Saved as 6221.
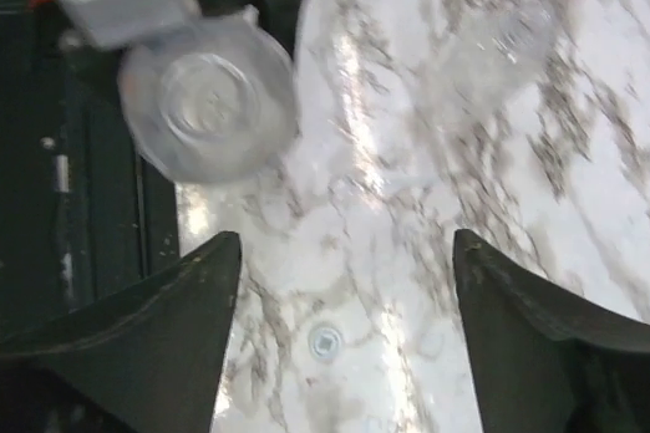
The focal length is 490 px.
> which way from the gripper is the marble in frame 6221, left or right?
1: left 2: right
2
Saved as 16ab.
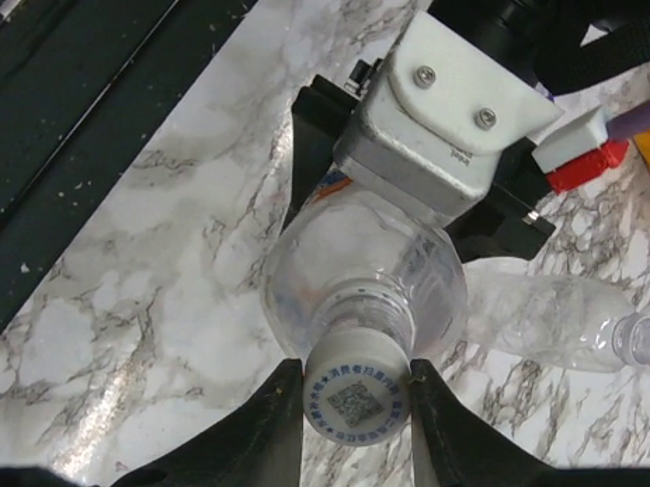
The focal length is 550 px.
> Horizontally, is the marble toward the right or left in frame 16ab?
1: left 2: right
1
